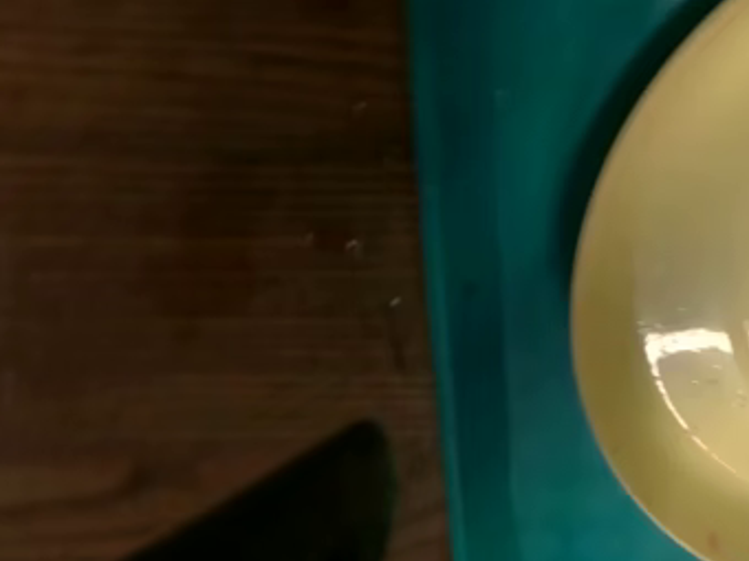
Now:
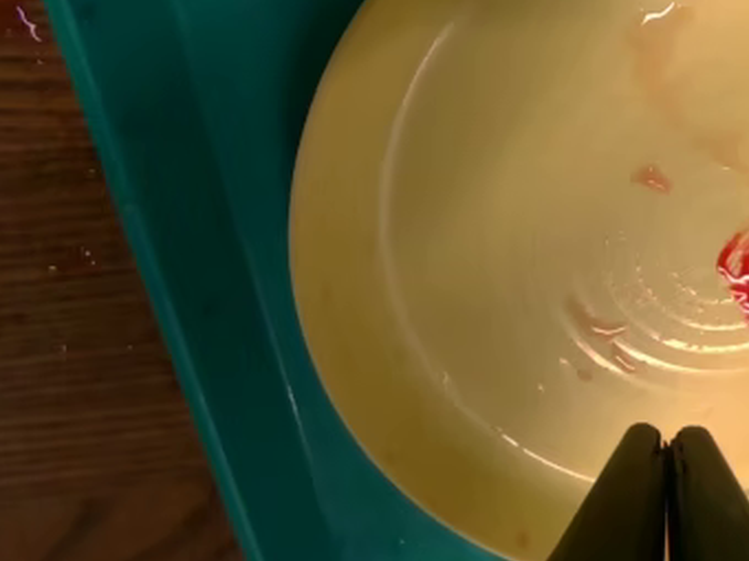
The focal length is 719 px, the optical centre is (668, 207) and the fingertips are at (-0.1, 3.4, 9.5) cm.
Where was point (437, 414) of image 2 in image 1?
[649, 412]
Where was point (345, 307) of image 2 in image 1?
[603, 304]
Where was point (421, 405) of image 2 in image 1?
[638, 402]
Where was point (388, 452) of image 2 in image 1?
[614, 444]
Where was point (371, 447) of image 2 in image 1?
[603, 440]
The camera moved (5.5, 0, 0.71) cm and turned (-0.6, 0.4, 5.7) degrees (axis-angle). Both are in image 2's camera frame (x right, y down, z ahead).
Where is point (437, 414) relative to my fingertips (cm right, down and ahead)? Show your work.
In image 1: (649, 412)
Lens distortion: small
With the camera's turn undone = (649, 412) rotated by (0.6, -0.4, -5.7) degrees = (664, 405)
Parallax in x = 664 - 437 = 227 px
Pixels from centre = 664 - 668 = -4 px
Depth = (focal length * move right - pixels from centre * move ahead) / parallax = (719 * 5.5 - (-4) * 0.71) / 227 = (3954.5 - (-2.84)) / 227 = 3957.34 / 227 = 17.4 cm
Right of the camera = (x - centre x) * depth / focal length = (437 - 668) * 17.4 / 719 = -5.6 cm
Down from the camera = (y - centre y) * depth / focal length = (414 - 207) * 17.4 / 719 = 5.0 cm
From the fingertips = (right, down, depth) - fingertips = (-5.6, 5.0, 17.4) - (-0.1, 3.4, 9.5) = (-5.5, 1.6, 7.9) cm
Between the fingers? no
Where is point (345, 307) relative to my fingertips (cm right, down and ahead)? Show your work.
In image 1: (603, 304)
Lens distortion: small
With the camera's turn undone = (603, 304) rotated by (0.6, -0.4, -5.7) degrees = (608, 303)
Parallax in x = 608 - 345 = 263 px
Pixels from centre = 608 - 668 = -60 px
Depth = (focal length * move right - pixels from centre * move ahead) / parallax = (719 * 5.5 - (-60) * 0.71) / 263 = (3954.5 - (-42.6)) / 263 = 3997.1 / 263 = 15.2 cm
Right of the camera = (x - centre x) * depth / focal length = (345 - 668) * 15.2 / 719 = -6.8 cm
Down from the camera = (y - centre y) * depth / focal length = (307 - 207) * 15.2 / 719 = 2.1 cm
From the fingertips = (right, down, depth) - fingertips = (-6.8, 2.1, 15.2) - (-0.1, 3.4, 9.5) = (-6.7, -1.3, 5.7) cm
Between the fingers? no
